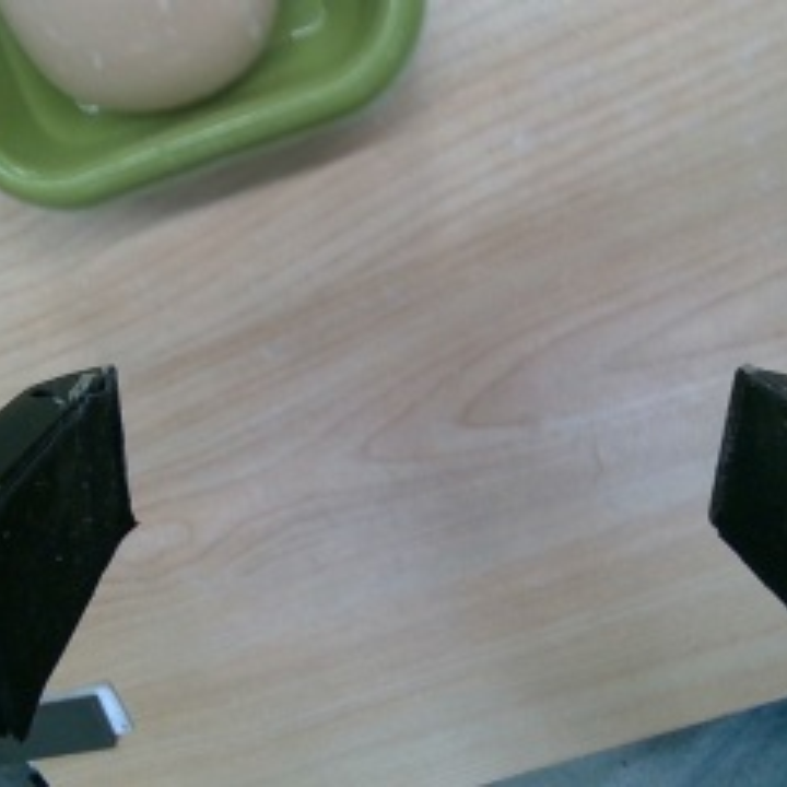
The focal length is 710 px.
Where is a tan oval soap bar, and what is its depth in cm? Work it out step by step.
Location: (136, 57)
Edge pixels: (27, 55), (257, 55)
Size in the image = 257 - 27 = 230 px
Real size: about 4.4 cm
Distance from the camera = focal length * real size / size in the image = 710 * 4.4 / 230 = 13.6 cm
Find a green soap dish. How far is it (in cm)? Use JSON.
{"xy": [60, 155], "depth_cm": 14.0}
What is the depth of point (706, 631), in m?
0.212
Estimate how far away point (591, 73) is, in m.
0.160
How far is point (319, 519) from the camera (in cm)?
20.2
